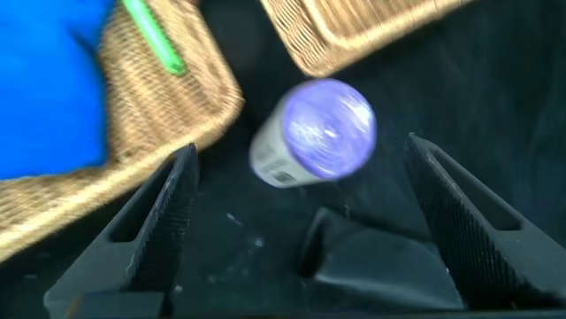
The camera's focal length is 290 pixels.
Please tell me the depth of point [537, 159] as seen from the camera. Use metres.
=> 0.393 m
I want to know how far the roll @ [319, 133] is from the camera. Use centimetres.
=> 17.8 cm
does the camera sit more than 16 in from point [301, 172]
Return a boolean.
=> false
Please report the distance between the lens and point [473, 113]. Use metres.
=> 0.373 m
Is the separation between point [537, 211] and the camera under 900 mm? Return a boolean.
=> true
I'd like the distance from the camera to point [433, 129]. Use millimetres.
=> 349 mm
